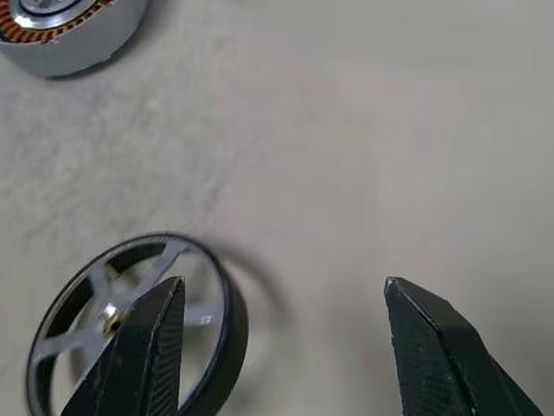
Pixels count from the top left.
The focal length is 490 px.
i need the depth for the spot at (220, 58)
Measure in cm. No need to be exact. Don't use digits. twenty-two centimetres
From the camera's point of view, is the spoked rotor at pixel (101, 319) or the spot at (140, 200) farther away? the spot at (140, 200)
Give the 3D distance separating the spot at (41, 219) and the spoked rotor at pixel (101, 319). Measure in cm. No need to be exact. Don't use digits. six centimetres
